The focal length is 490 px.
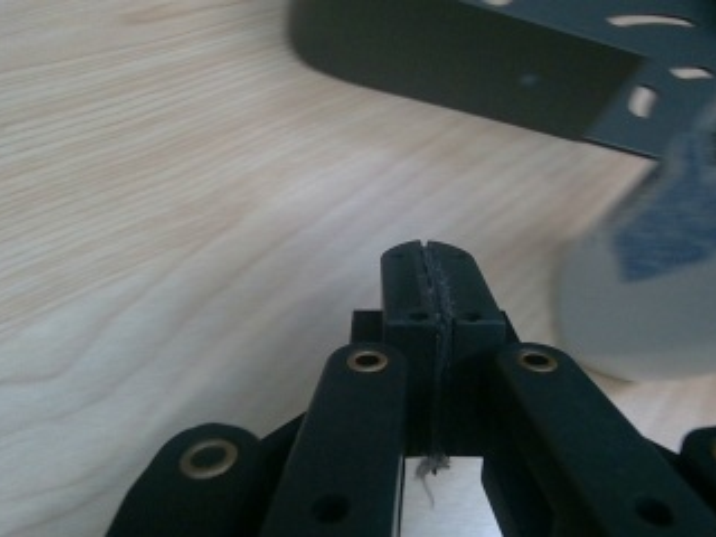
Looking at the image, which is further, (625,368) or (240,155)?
(240,155)

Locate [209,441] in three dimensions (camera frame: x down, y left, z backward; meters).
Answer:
(0.022, 0.018, -0.061)

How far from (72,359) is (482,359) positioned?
3.77 inches

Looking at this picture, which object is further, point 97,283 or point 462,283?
point 97,283

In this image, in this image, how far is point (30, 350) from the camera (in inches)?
4.58

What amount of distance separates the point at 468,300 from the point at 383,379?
0.96 inches

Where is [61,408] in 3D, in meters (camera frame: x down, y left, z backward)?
(0.031, 0.067, -0.111)

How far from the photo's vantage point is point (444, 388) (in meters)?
0.082

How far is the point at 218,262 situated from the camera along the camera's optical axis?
0.136 metres

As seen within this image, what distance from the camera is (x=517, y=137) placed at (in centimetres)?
18.4

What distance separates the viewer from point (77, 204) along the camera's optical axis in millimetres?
137

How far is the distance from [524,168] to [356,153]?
0.062 meters

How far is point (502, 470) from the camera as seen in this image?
0.244 feet

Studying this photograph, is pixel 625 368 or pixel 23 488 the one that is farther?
pixel 625 368

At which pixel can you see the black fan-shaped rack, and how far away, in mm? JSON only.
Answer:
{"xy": [486, 68], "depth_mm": 167}

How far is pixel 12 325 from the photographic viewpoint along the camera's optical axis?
0.389 ft

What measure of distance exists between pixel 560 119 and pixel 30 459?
7.51 inches

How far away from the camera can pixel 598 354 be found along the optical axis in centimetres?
13.0
